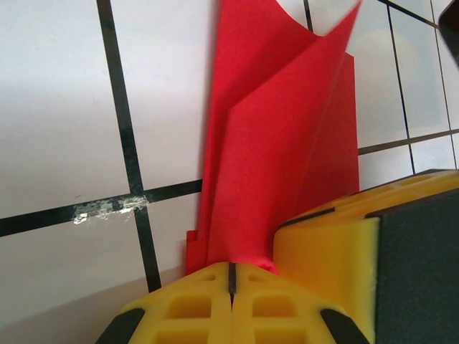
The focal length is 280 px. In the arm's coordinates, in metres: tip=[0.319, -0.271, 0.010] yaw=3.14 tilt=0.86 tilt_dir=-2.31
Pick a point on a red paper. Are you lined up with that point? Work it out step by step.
Red paper: pixel (281, 148)
Going straight down, the gripper lands at: (224, 274)
Offset right in the picture ≈ 0.022 m
Offset up in the picture ≈ 0.046 m
Picture right, in the arm's axes = (cos(yaw), sin(yaw)) = (cos(3.14), sin(3.14)) = (-1.000, 0.002)
Picture up, in the arm's axes = (-sin(yaw), cos(yaw)) = (-0.002, -1.000)
Move = offset right × picture right + offset up × picture up = 0.022 × (-1.000, 0.002) + 0.046 × (-0.002, -1.000) = (-0.022, -0.046) m
New position = tip + move = (0.319, -0.271) + (-0.022, -0.046) = (0.297, -0.317) m
Length of the move = √((-0.022)² + (-0.046)²) = 0.051 m
Lined up (within 0.02 m)? 0.051 ≥ 0.02, so no
